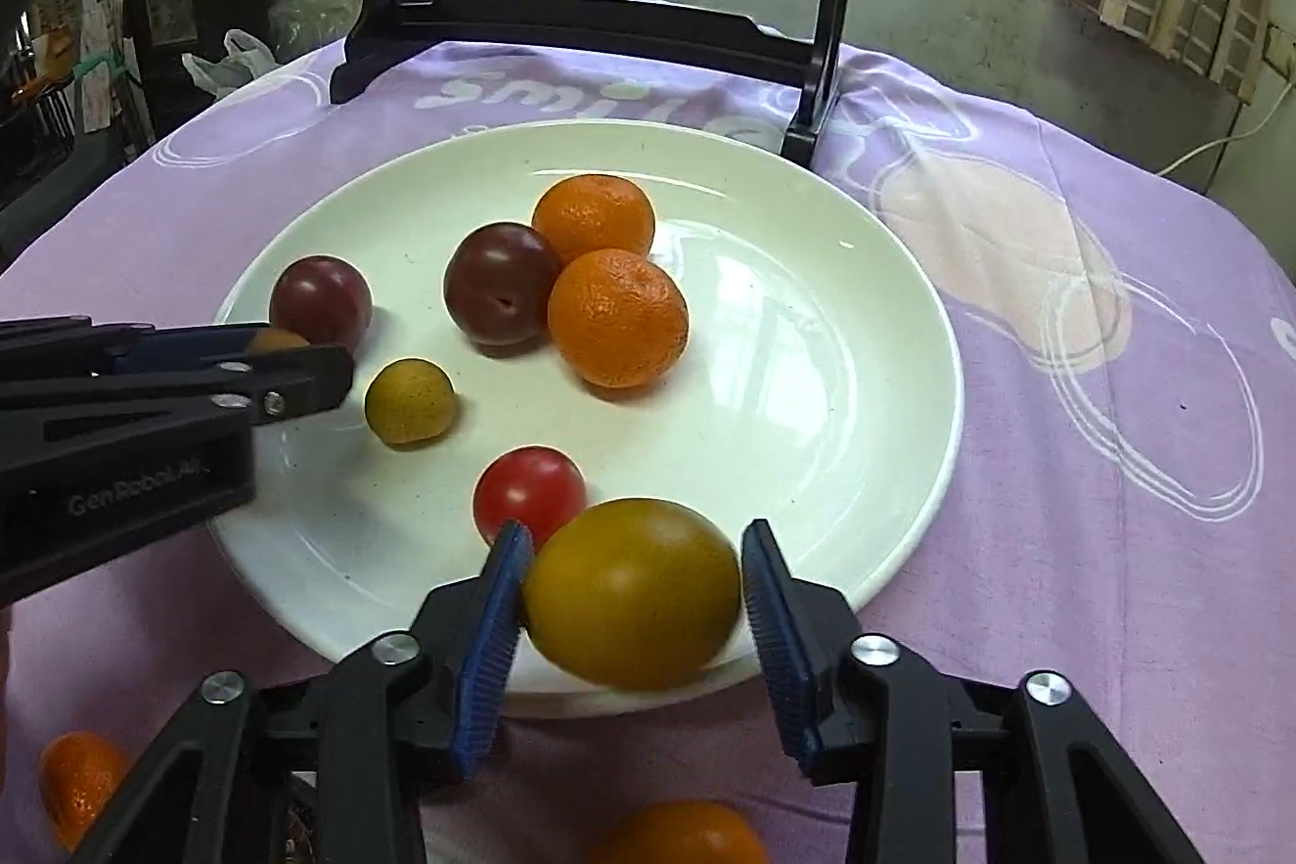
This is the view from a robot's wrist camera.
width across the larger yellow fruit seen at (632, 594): 3.7 centimeters
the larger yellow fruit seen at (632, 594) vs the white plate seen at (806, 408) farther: the white plate
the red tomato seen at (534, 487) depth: 14.0 centimeters
